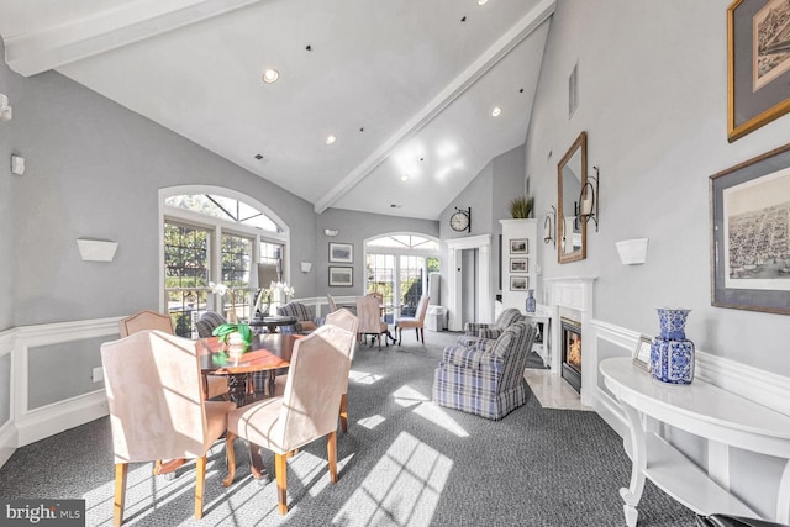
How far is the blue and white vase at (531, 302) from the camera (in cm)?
517.2
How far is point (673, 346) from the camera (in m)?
1.701
